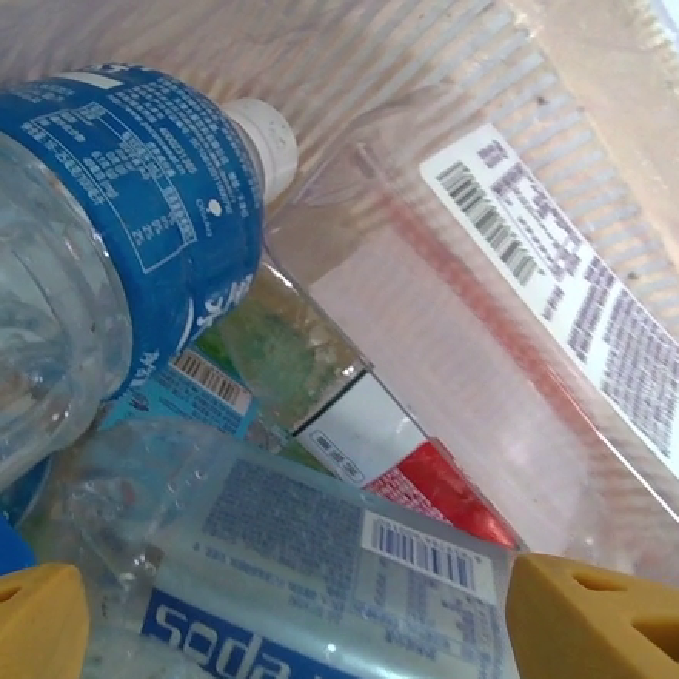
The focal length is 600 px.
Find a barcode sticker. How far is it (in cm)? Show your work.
Pixel: (448, 562)
Edges: (364, 526), (492, 582)
Apparent size = √((492 − 364)² + (582 − 526)²) = 140 px
True size ≈ 3.2 cm
Distance = focal length × true size ÷ apparent size = 600 × 3.2 ÷ 140 = 13.7 cm
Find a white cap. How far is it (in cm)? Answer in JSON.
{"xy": [264, 123], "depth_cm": 14.6}
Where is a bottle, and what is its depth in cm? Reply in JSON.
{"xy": [10, 257], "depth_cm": 9.5}
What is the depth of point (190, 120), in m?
0.121
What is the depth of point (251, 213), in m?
0.132
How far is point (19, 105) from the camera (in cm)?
10.5
